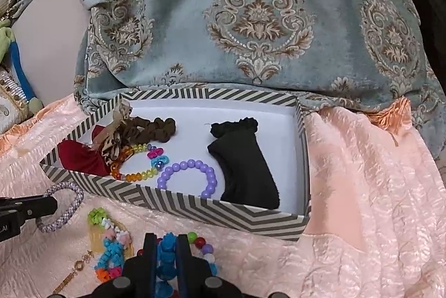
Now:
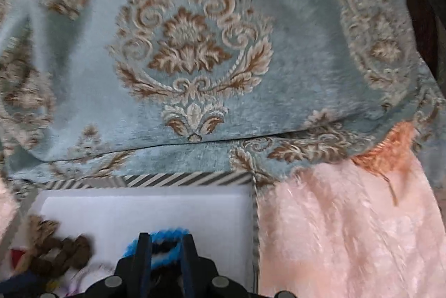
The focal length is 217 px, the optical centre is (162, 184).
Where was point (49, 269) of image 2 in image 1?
[137, 135]
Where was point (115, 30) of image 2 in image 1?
[211, 3]
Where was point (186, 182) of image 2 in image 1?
[251, 98]
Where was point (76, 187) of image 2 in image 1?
[162, 97]
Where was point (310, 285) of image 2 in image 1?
[337, 156]
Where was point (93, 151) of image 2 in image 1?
[178, 79]
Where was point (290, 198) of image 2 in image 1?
[321, 120]
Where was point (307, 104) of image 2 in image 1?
[334, 72]
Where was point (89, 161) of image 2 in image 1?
[173, 84]
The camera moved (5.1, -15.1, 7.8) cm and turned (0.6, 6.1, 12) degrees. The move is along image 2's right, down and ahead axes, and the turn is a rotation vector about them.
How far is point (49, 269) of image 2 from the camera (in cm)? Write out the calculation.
Match in image 1: (137, 135)
Lens distortion: too large to triangulate
Estimated depth: about 21.6 cm
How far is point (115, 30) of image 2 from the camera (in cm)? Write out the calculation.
Match in image 1: (211, 3)
Lens distortion: too large to triangulate
Estimated depth: about 23.9 cm
